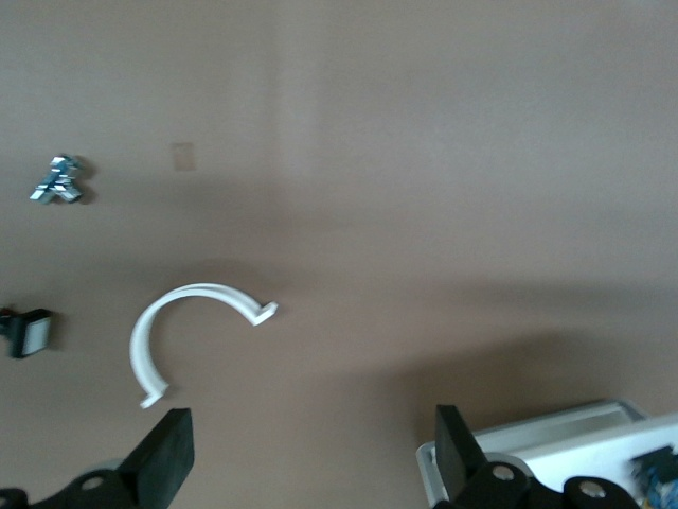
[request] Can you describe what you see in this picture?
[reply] A white curved piece, a small shiny metallic object and a partly visible black object with a pale face lie on a plain beige-grey surface, with black gripper fingers and part of a light-coloured tray at the bottom.
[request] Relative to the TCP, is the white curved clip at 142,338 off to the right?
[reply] no
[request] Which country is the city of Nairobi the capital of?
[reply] Kenya
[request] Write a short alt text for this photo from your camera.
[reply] A few small items scattered on a plain surface, seen from above a robot's black gripper.
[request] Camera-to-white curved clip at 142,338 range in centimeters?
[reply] 47.4
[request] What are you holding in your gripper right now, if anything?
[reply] Nothing
